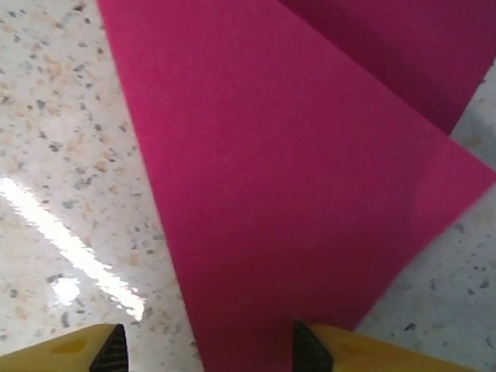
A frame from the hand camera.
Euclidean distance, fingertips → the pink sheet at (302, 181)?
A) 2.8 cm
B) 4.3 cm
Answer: B) 4.3 cm
